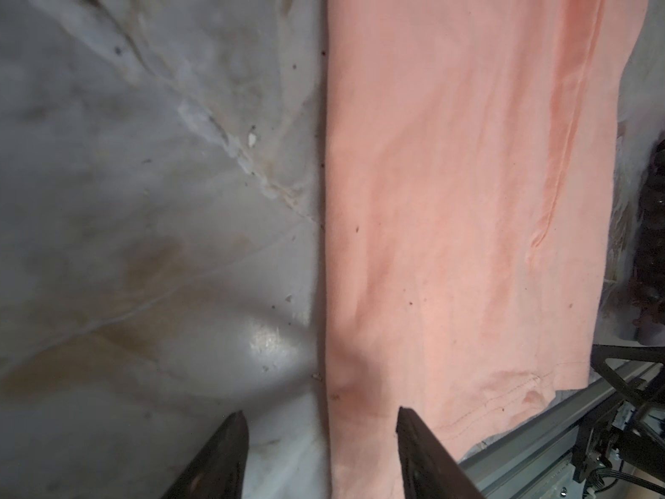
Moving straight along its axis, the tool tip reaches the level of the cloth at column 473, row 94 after 7.5 cm.
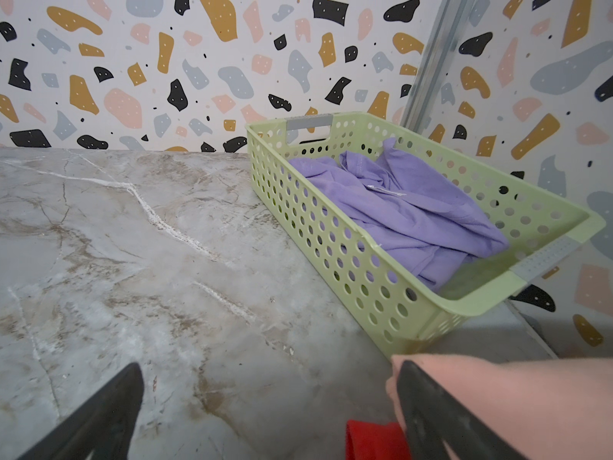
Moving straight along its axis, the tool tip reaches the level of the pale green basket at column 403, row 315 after 6.4 cm.
